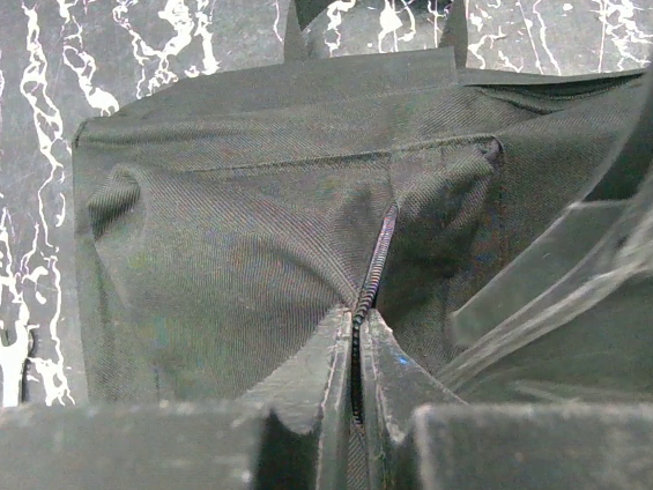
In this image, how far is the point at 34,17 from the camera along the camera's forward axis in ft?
1.533

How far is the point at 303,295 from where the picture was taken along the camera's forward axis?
198mm

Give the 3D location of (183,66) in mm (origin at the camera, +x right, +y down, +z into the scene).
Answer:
(-114, -143, 412)

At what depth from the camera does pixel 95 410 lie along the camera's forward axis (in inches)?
1.35

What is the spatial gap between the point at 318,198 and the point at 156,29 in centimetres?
30.4

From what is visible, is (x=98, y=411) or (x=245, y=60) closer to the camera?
(x=98, y=411)

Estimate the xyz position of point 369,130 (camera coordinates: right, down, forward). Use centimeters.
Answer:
(2.0, -5.2, 22.7)

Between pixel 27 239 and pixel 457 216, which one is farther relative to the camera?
pixel 27 239

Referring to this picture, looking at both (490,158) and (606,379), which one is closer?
(606,379)

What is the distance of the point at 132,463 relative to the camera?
3.2cm

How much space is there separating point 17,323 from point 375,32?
0.361 m

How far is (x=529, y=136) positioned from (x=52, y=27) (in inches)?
17.14

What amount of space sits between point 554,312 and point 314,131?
15.5 centimetres

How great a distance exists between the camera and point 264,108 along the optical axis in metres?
0.266

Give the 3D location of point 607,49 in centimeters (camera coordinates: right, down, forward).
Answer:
(18.5, -12.9, 31.6)

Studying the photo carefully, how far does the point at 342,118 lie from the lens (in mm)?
236

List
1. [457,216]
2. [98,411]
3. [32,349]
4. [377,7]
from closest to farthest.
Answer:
1. [98,411]
2. [457,216]
3. [377,7]
4. [32,349]

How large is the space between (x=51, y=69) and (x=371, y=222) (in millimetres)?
390

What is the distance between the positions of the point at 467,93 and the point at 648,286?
0.158 metres

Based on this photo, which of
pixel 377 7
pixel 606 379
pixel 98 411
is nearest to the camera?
pixel 98 411

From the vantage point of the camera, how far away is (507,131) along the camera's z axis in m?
0.214

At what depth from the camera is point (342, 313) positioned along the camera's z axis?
13.4cm

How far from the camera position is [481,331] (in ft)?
0.552
